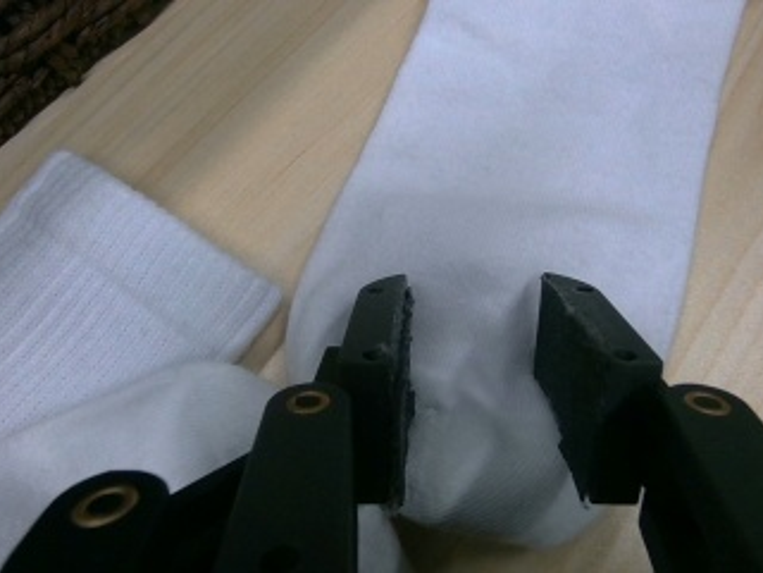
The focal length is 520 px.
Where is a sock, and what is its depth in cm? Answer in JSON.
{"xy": [556, 144], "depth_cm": 12.0}
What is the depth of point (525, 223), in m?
0.108
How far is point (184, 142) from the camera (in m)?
0.137
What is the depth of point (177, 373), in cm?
10.0
